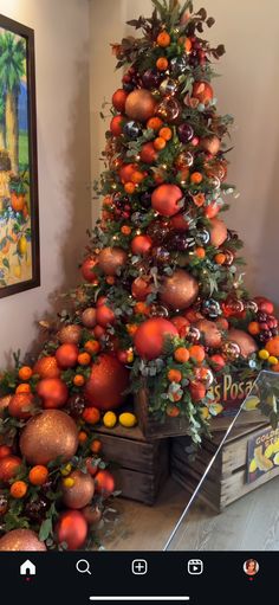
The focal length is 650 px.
1. Work out how far the orange ornament ball at x=106, y=383 is from the camera's viewpoint. Report lengths in m. Number only.
2.95
2. Roughly how long would you say the orange ornament ball at x=106, y=383 is in m? Number only.
0.25
3. How wide should I open the fingers to get around the large copper glitter ball at x=49, y=437 in m? Number only.
0.25
4. What distance is the wooden crate at x=136, y=462 from the camera at in m? Number only.
2.91
5. Quick check: width of the wooden crate at x=136, y=462 in m? Number only.
0.36
